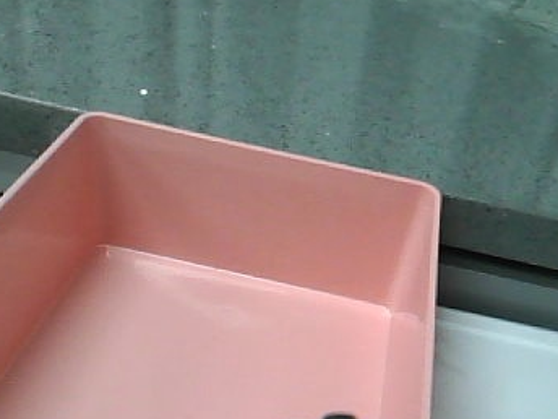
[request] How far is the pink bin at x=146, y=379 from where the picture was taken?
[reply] Looks like 47.0 centimetres.
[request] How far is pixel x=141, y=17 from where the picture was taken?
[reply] Looks like 71.8 centimetres.
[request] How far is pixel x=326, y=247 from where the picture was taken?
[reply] Looks like 54.6 centimetres.
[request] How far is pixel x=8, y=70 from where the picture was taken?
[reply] Looks like 58.2 centimetres.
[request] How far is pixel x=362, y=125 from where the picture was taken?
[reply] Looks like 60.1 centimetres.
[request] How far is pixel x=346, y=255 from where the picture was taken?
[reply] Looks like 54.6 centimetres.
